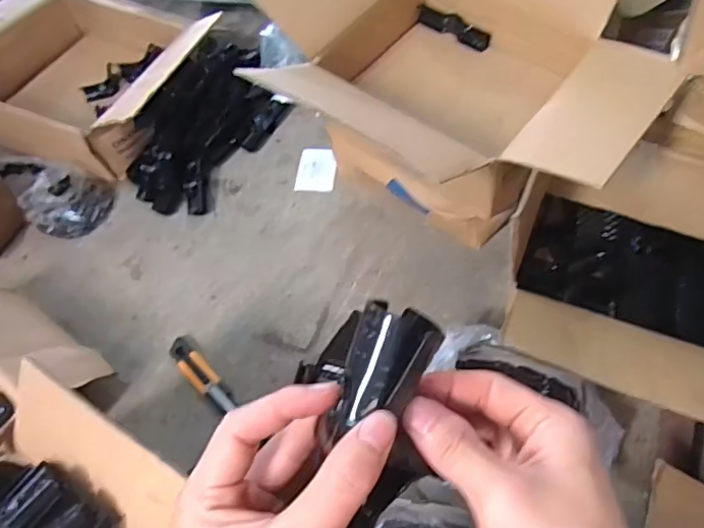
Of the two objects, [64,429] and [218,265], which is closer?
[64,429]

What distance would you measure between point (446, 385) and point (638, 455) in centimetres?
59.2

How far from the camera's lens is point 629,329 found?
2.152 feet

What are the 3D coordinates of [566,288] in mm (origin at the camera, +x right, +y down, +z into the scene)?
(297, 34, 766)

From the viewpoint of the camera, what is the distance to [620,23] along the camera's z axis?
3.416 feet

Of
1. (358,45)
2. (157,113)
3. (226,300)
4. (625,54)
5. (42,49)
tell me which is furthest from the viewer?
(42,49)

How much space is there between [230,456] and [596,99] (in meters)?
0.630

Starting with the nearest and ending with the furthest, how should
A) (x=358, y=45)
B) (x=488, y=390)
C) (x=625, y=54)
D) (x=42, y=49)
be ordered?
1. (x=488, y=390)
2. (x=625, y=54)
3. (x=358, y=45)
4. (x=42, y=49)

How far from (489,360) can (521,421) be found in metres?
0.512

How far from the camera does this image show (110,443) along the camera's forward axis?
0.623m

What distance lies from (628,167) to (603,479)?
0.694 m

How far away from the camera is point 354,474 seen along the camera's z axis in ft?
0.771

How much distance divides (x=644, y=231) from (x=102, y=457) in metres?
0.737

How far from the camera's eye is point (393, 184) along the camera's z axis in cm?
89.7

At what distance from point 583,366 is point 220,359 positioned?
52.6 cm

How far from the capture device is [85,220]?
1.048 meters

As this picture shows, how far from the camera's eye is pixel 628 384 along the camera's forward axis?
1.927 ft

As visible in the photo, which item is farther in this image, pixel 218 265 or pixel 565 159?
pixel 218 265

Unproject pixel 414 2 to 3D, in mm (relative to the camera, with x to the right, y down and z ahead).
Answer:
(102, -419, 918)

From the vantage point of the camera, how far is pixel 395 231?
0.968m

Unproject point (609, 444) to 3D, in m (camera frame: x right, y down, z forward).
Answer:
(0.318, 0.222, 0.674)

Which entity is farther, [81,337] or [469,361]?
[81,337]

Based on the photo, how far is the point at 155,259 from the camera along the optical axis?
995mm
